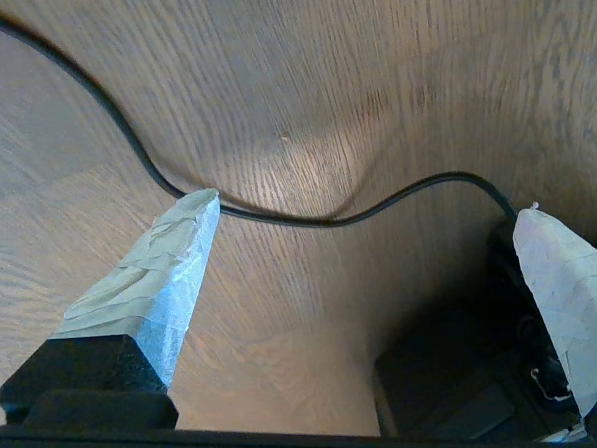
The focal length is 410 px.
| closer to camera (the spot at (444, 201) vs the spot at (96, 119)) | spot at (96, 119) |
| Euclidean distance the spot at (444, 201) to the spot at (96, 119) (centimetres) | 35.5 |
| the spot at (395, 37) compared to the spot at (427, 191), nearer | spot at (395, 37) |
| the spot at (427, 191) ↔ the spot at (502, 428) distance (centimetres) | 25.6 |
